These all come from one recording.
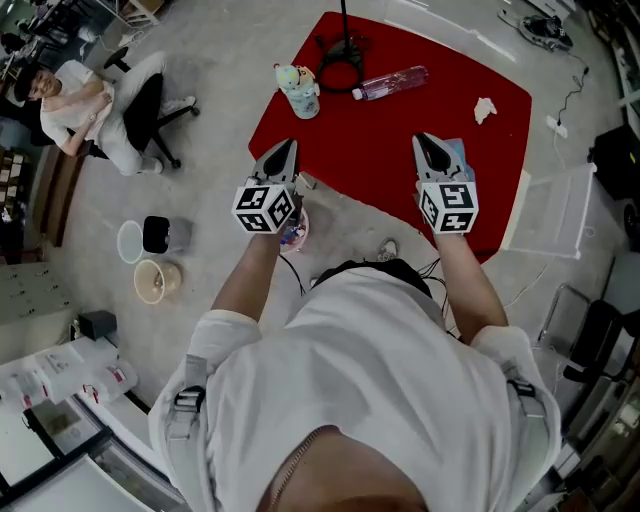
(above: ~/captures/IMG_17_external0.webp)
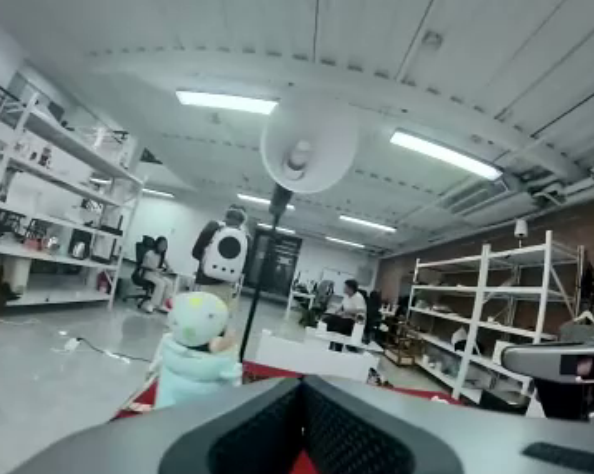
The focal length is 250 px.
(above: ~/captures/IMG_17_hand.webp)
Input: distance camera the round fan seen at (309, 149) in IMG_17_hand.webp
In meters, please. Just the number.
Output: 0.40
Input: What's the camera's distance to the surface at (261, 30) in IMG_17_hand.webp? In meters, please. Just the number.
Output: 1.75
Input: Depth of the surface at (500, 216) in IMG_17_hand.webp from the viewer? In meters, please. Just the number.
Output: 3.12
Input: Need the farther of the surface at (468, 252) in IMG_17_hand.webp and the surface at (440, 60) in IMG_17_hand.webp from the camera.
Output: surface at (468, 252) in IMG_17_hand.webp
